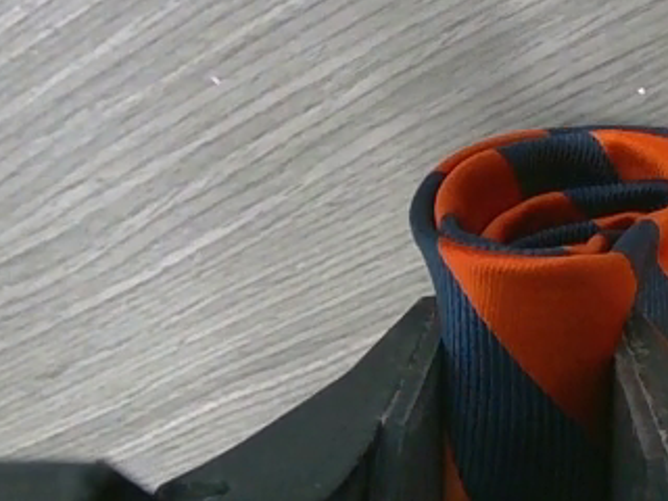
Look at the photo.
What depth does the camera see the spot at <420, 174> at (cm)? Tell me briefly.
The spot at <420, 174> is at a depth of 19.7 centimetres.

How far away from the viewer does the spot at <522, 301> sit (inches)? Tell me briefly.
Seen from the camera, the spot at <522, 301> lies at a depth of 4.6 inches.

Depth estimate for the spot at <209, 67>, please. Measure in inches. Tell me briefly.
Measured from the camera, the spot at <209, 67> is 8.5 inches away.

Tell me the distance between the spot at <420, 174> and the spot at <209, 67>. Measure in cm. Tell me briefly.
The distance from the spot at <420, 174> to the spot at <209, 67> is 5.5 centimetres.

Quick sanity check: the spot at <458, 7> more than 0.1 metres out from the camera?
Yes.

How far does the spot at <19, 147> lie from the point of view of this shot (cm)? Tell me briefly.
Seen from the camera, the spot at <19, 147> lies at a depth of 24.3 centimetres.

